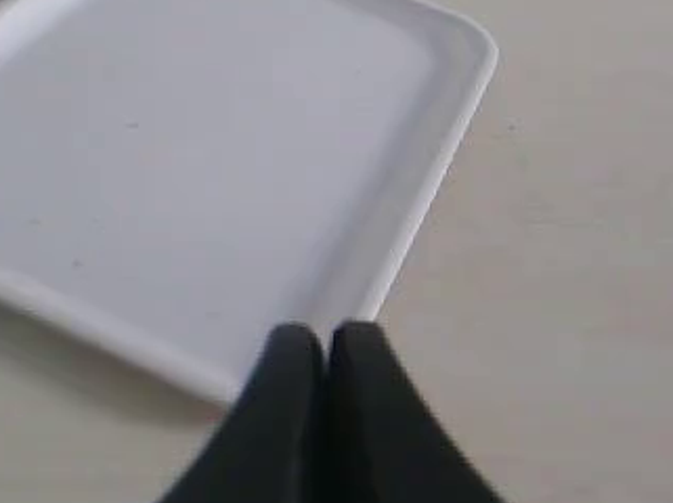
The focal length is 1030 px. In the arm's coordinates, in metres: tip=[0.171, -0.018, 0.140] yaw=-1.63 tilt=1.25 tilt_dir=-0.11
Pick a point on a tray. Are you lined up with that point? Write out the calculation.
Tray: pixel (154, 168)
Spot straight below the gripper: below the picture
Gap right in the picture ≈ -0.037 m
Gap up in the picture ≈ 0.211 m
Picture right, in the arm's axes = (cos(yaw), sin(yaw)) = (cos(-1.63), sin(-1.63)) = (-0.059, -0.998)
Picture up, in the arm's axes = (-sin(yaw), cos(yaw)) = (0.998, -0.059)
Move = gap right × picture right + gap up × picture up = -0.037 × (-0.059, -0.998) + 0.211 × (0.998, -0.059) = (0.213, 0.024) m
Target = tip + move = (0.171, -0.018) + (0.213, 0.024) = (0.384, 0.006) m
Distance to move = √(0.213² + 0.024²) = 0.214 m
Lined up (within 0.02 m)? 0.214 ≥ 0.02, so no
